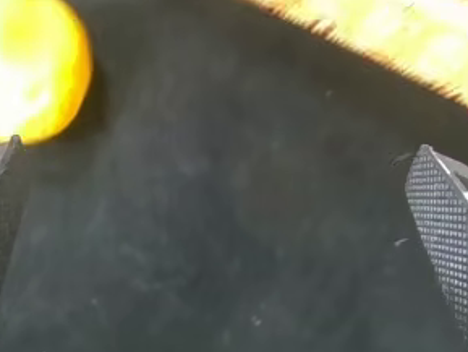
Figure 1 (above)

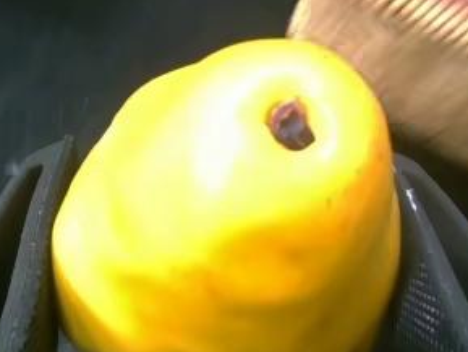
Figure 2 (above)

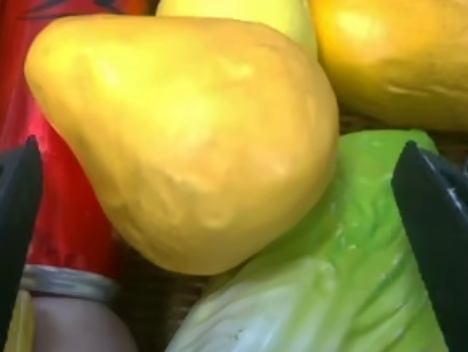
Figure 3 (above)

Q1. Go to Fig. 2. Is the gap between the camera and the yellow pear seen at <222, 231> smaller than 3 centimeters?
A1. No.

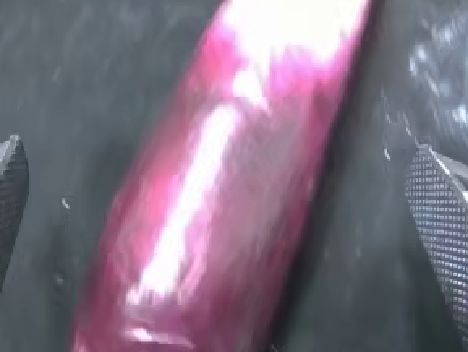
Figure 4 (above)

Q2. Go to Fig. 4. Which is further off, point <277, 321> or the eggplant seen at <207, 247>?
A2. Point <277, 321>.

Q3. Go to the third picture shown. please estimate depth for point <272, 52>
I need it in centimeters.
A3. 13.9 centimeters.

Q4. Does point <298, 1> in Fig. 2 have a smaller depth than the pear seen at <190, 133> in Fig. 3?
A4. No.

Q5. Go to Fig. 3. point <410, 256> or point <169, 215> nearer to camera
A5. Point <169, 215>.

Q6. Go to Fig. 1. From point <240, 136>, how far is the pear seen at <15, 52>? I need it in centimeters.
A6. 11.4 centimeters.

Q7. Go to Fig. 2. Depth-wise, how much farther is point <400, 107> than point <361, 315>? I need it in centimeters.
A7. 9.8 centimeters.

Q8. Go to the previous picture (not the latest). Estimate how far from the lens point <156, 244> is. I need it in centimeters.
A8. 13.5 centimeters.

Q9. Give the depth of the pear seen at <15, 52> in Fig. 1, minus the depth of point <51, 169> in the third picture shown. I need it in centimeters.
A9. 6.5 centimeters.

